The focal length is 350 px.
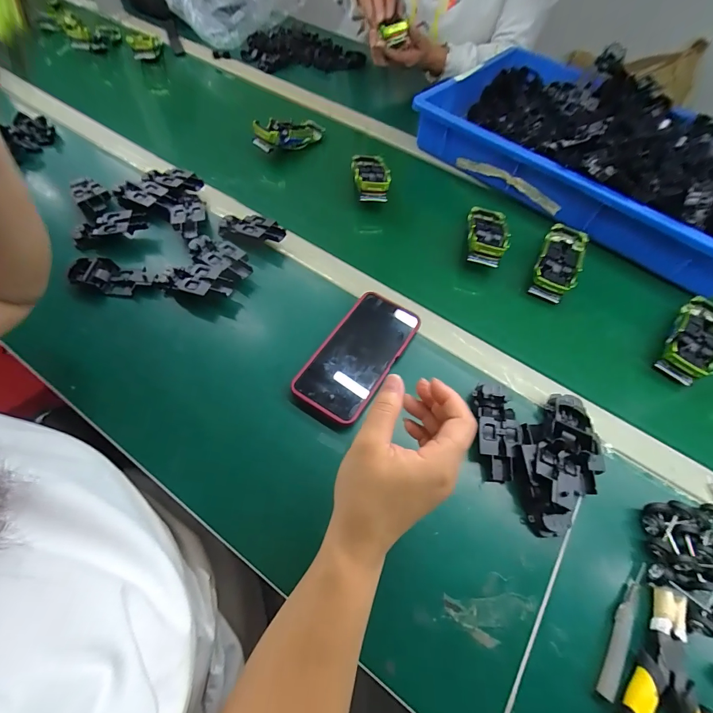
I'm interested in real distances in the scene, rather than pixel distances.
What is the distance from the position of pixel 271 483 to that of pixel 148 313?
0.843 feet

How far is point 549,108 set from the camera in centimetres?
65.5

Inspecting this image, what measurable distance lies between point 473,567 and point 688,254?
0.481 meters

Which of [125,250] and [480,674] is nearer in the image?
[480,674]

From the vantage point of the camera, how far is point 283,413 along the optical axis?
381 millimetres

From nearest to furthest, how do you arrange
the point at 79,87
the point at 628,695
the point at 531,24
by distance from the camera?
the point at 628,695
the point at 531,24
the point at 79,87

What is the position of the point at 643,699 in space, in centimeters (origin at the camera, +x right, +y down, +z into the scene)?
(21.4, 25.5, 26.2)

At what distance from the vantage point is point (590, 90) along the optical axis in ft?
2.113

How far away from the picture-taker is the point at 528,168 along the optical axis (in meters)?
0.521

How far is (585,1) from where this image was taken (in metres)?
0.719

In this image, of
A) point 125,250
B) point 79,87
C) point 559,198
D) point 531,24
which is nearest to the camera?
point 125,250

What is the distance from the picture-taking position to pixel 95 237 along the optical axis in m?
0.453

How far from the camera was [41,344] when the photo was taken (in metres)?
0.390

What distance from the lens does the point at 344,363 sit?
0.403 m

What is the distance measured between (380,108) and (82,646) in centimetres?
102.1

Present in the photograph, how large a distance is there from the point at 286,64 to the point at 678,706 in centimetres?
114.0

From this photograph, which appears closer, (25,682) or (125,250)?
(25,682)

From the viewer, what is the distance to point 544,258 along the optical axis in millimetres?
477

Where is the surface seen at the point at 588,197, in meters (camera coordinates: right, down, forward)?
(0.321, -0.220, 0.488)

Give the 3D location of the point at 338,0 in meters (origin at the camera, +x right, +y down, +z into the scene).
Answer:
(-0.040, -0.782, 0.774)

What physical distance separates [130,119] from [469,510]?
1.097 m

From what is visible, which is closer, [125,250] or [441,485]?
[441,485]

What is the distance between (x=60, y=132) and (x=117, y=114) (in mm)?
348
